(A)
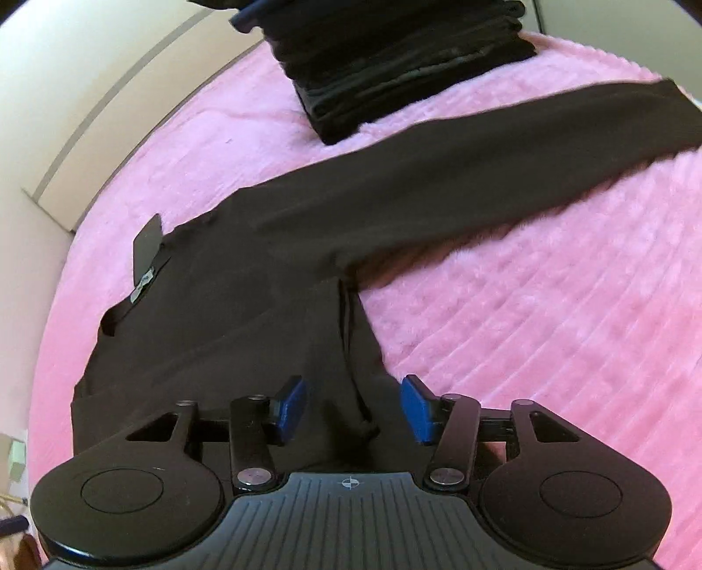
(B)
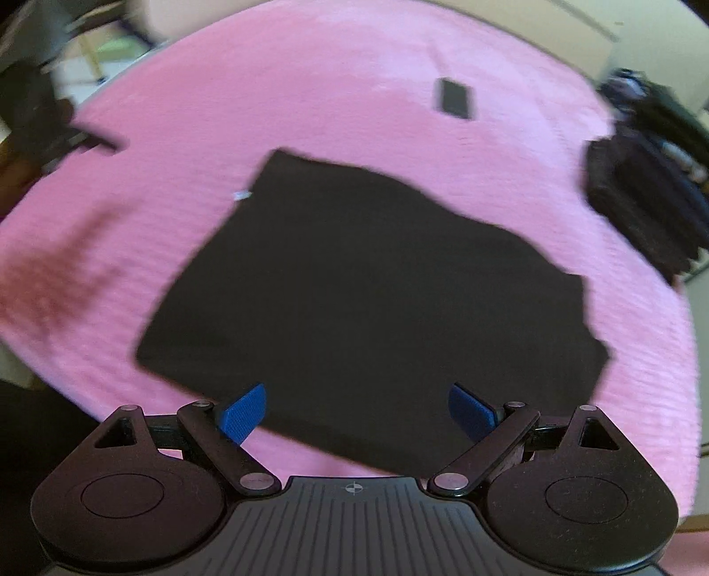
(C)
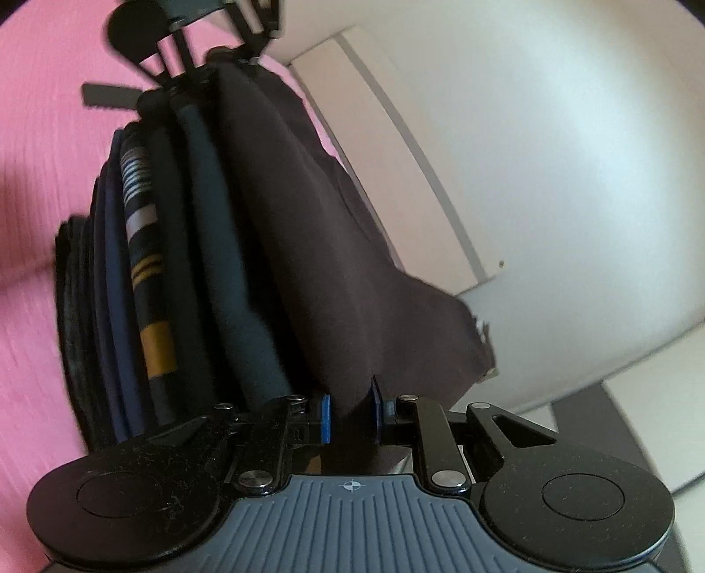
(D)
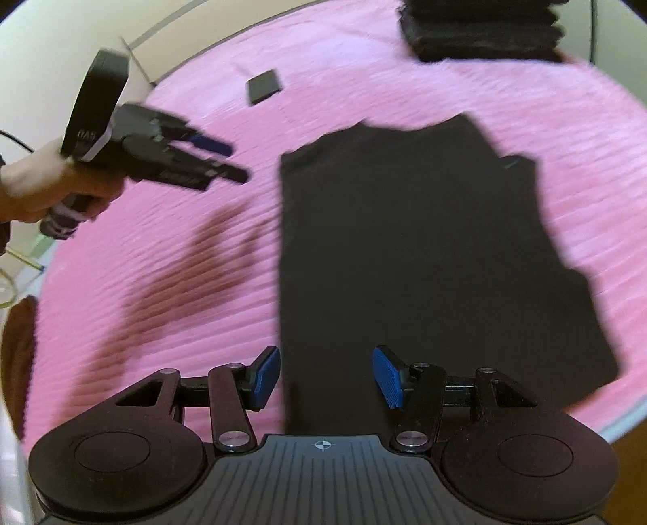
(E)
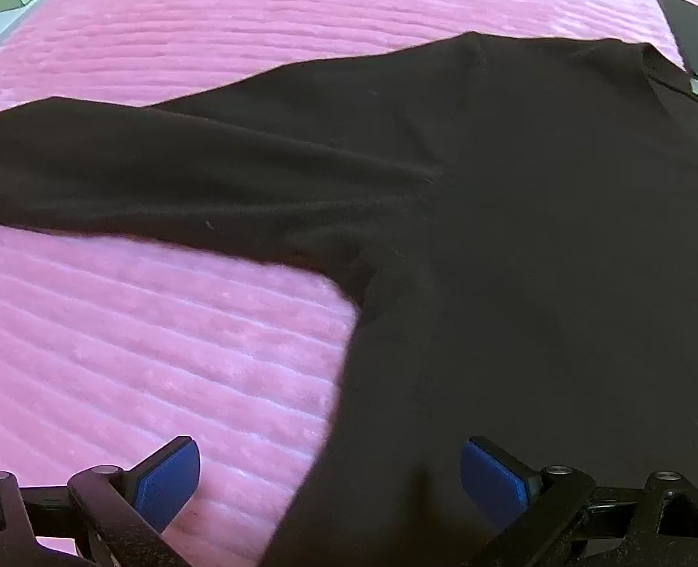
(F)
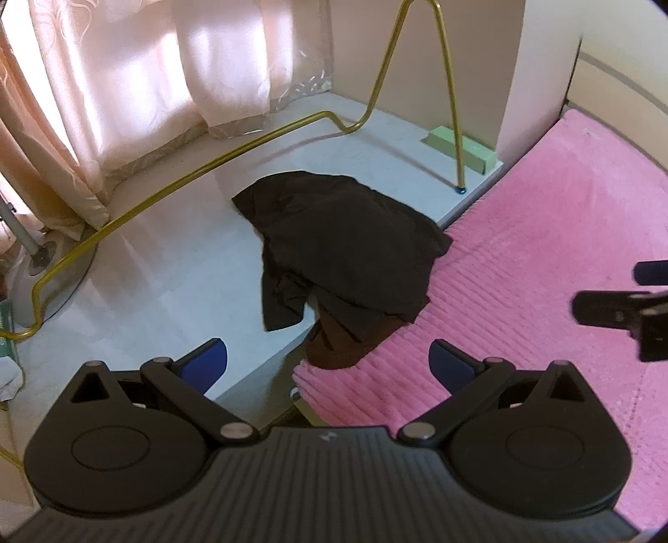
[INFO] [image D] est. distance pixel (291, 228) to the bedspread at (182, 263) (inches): 6
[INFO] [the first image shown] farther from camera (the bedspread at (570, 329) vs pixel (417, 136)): pixel (417, 136)
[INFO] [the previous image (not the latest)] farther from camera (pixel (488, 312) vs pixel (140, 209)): pixel (140, 209)
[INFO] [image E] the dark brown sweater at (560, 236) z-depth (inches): 9
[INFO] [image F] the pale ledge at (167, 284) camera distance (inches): 22
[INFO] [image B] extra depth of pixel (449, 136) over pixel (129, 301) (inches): 7
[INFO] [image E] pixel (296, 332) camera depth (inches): 9
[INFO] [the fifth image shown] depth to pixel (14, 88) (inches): 14
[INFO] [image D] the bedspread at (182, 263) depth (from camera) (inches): 13
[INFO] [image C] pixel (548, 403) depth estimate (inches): 47
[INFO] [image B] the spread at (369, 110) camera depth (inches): 18
